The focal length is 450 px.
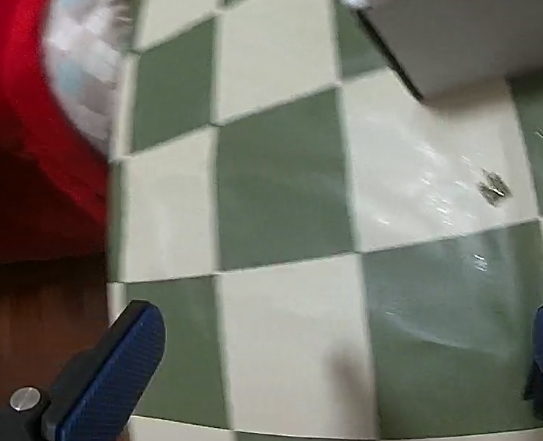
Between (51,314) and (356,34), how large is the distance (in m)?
1.150

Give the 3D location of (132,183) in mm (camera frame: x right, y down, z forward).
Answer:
(-89, -21, 274)

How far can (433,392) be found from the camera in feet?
0.519

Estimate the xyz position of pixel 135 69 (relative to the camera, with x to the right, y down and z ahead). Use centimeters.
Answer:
(-10.0, -10.4, 29.8)

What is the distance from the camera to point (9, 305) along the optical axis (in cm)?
125.3

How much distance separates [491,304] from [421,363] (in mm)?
36

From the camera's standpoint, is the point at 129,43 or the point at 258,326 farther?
the point at 129,43

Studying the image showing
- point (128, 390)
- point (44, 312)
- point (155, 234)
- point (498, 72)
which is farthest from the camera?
point (44, 312)

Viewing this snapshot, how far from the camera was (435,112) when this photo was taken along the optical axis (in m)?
0.175

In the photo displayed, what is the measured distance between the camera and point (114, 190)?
0.284 m

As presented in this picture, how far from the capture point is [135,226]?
10.48 inches

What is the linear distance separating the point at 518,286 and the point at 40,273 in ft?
4.134

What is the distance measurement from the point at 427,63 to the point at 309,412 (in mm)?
153

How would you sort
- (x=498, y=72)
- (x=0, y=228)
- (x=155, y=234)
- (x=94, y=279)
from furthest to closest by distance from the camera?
(x=94, y=279)
(x=0, y=228)
(x=155, y=234)
(x=498, y=72)

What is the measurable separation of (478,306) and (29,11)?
0.429 metres

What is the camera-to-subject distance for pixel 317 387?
186mm

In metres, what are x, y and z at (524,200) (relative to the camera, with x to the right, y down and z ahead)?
(0.094, -0.006, 0.150)

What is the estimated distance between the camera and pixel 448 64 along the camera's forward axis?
0.150 meters

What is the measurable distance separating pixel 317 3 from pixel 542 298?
0.597 feet

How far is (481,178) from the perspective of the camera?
0.525 ft

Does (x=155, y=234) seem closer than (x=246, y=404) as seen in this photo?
No

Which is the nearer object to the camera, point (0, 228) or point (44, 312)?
point (0, 228)

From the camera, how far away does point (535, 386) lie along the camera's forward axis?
0.439 feet
